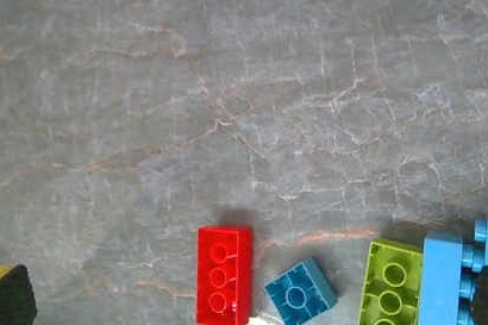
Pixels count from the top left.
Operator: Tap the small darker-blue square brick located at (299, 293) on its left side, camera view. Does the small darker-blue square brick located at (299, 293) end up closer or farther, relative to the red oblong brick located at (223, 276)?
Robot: Farther.
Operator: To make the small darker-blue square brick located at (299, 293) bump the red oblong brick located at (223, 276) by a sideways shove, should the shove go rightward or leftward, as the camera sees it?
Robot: Leftward.
